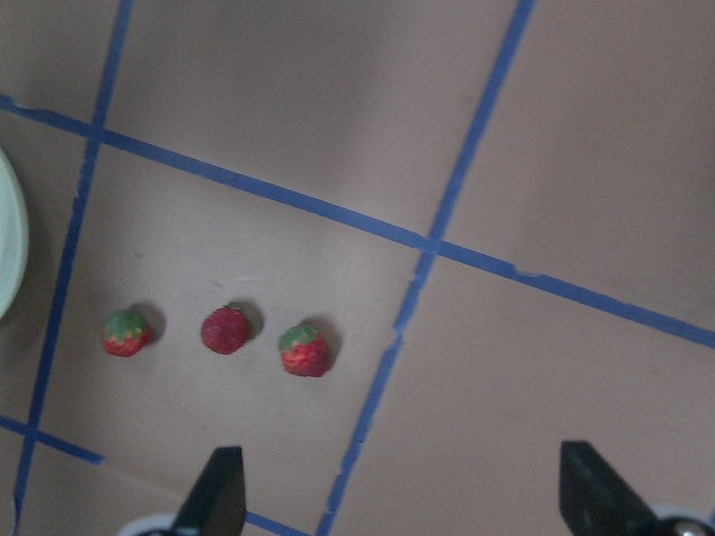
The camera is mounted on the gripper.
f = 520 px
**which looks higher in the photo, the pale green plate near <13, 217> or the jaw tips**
the pale green plate near <13, 217>

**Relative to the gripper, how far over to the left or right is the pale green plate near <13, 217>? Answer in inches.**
left 9.9 in

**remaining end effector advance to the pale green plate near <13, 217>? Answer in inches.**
7.9 in

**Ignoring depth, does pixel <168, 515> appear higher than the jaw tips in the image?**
no

